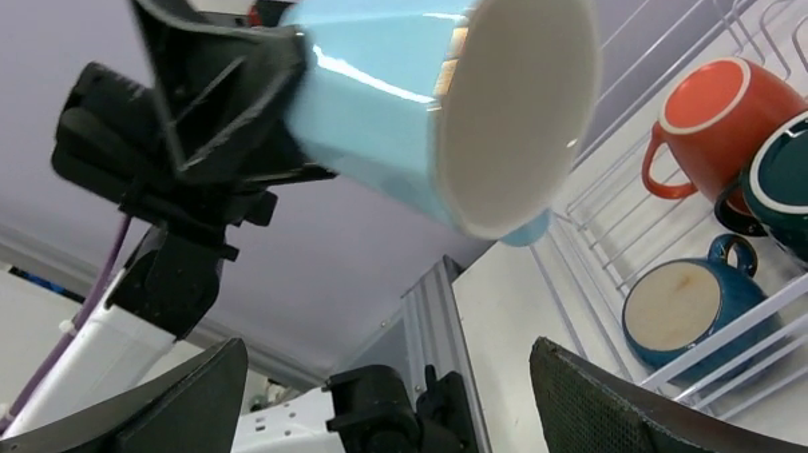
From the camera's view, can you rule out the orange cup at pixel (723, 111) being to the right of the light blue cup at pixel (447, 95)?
no
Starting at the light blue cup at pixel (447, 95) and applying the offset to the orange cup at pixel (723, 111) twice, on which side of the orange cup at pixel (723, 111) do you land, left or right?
right
